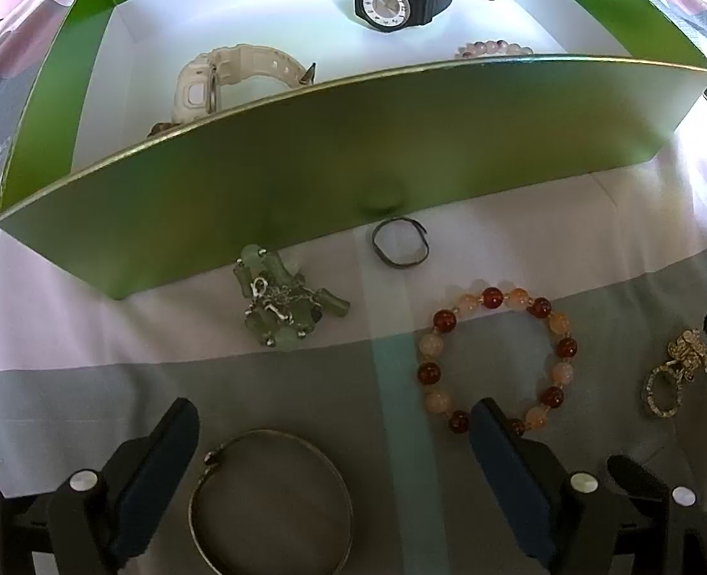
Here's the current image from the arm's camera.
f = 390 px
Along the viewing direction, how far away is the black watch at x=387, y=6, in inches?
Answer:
About 6.9 inches.
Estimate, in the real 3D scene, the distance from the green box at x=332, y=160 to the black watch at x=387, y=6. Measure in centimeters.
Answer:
About 14.1 centimeters.
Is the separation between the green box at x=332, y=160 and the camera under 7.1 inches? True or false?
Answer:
True.
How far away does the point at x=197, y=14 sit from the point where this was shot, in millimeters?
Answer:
About 204 millimeters.
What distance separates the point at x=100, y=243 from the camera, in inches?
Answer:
About 4.1 inches.
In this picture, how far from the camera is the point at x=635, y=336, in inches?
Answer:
About 5.1 inches.
